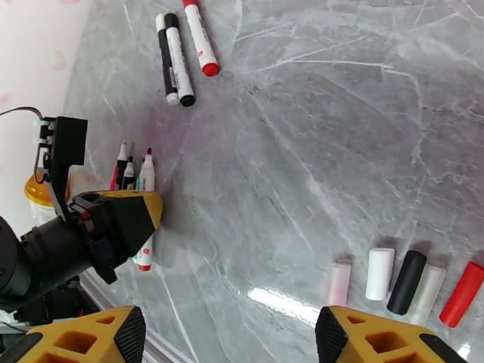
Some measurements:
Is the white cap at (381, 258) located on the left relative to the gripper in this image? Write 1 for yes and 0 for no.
0
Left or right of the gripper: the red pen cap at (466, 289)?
Right.
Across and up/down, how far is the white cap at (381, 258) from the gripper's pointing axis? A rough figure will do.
89 mm to the right, 32 mm down.
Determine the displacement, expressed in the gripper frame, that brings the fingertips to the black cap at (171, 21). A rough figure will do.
72 mm to the left, 98 mm up, 323 mm forward.
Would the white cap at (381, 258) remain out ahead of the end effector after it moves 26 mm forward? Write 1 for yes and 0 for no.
1
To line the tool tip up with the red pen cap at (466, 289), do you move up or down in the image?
Down.
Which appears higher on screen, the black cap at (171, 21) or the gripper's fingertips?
The black cap at (171, 21).
